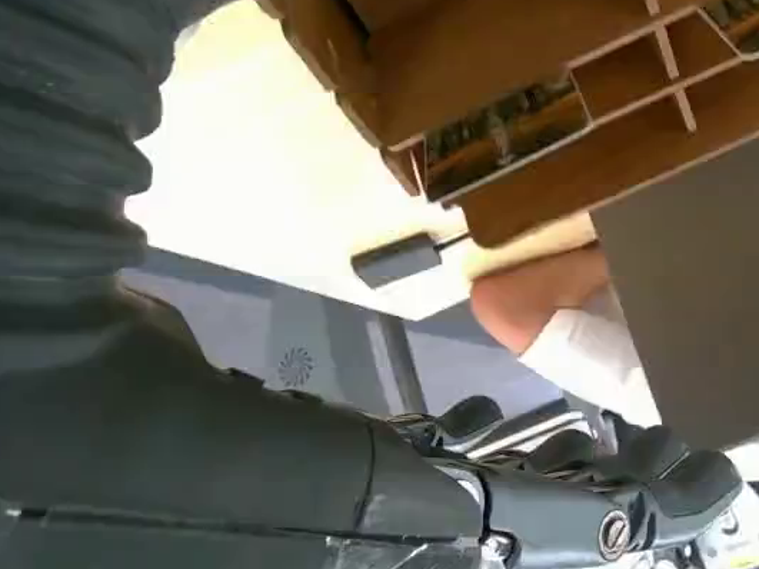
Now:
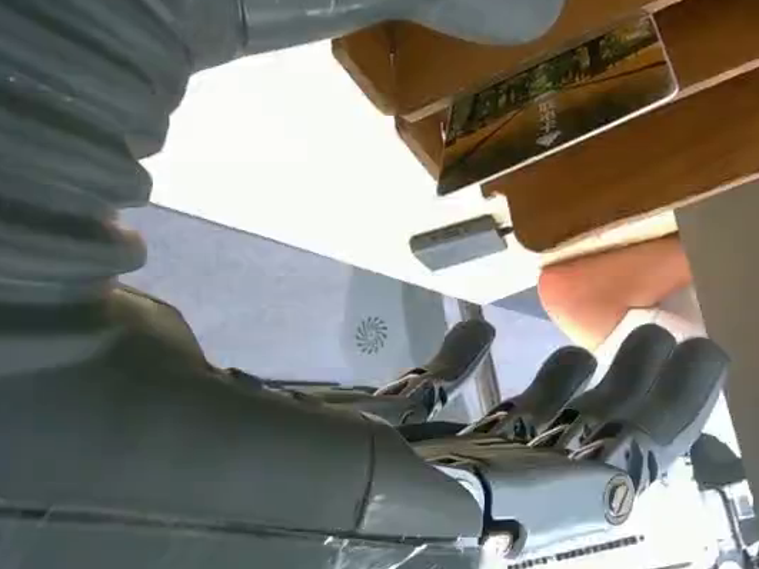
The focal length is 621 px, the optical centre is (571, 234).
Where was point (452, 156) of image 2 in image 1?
[435, 174]
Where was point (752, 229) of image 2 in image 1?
[657, 229]
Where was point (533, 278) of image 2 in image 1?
[464, 292]
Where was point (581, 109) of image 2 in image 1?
[525, 139]
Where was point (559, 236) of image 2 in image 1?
[505, 235]
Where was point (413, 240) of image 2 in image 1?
[354, 260]
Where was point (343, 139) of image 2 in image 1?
[296, 168]
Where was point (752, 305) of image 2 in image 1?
[661, 291]
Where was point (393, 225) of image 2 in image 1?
[336, 246]
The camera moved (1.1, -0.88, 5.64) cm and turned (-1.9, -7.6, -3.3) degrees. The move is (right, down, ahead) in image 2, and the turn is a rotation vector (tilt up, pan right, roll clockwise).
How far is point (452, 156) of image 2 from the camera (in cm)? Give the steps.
Same point in image 1: (435, 174)
Lens distortion: small
Without the rotation = (435, 174) rotated by (1.9, 7.6, 3.3) degrees = (523, 149)
Parallax in x = 523 - 452 = 71 px
Pixels from centre = 523 - 571 = -48 px
Depth = (focal length · move right - pixels from centre · move ahead) / parallax = (621 · 1.1 - (-48) · 5.64) / 71 = (683.1 - (-270.72)) / 71 = 953.82 / 71 = 13.4 cm
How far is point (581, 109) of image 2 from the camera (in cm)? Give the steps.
Same point in image 1: (525, 139)
Lens distortion: small
Without the rotation = (525, 139) rotated by (1.9, 7.6, 3.3) degrees = (614, 118)
Parallax in x = 614 - 581 = 33 px
Pixels from centre = 614 - 571 = 43 px
Depth = (focal length · move right - pixels from centre · move ahead) / parallax = (621 · 1.1 - 43 · 5.64) / 33 = (683.1 - 242.52) / 33 = 440.58 / 33 = 13.4 cm
